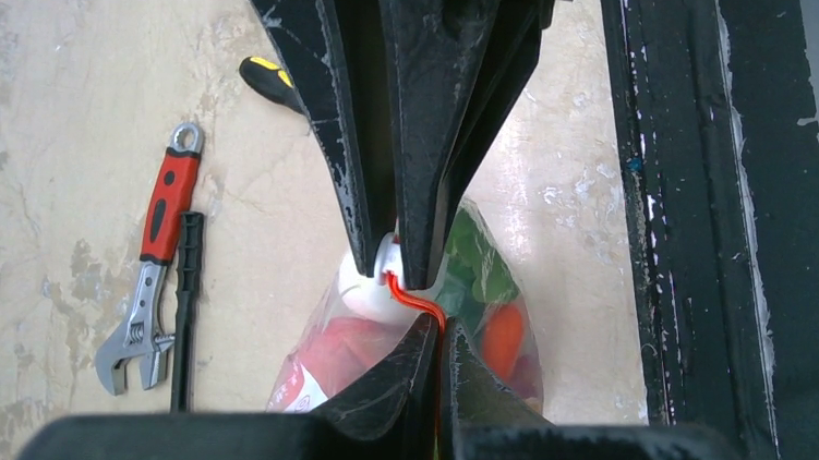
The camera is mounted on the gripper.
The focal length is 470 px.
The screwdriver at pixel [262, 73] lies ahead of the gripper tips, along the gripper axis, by 11.7 inches.
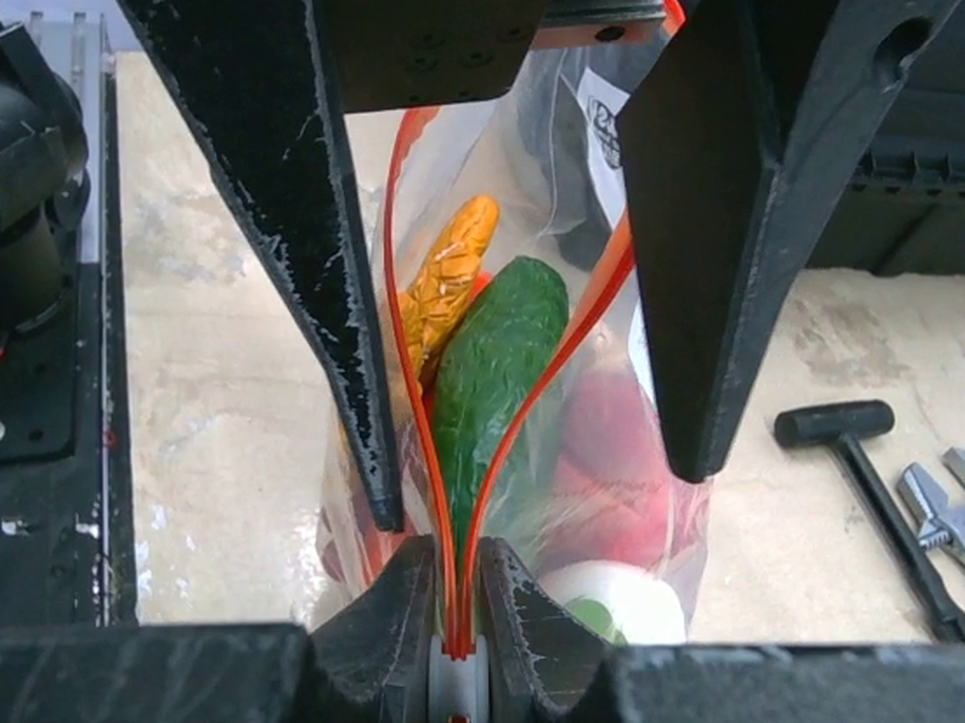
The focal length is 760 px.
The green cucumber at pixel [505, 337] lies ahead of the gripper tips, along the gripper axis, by 2.0 inches.
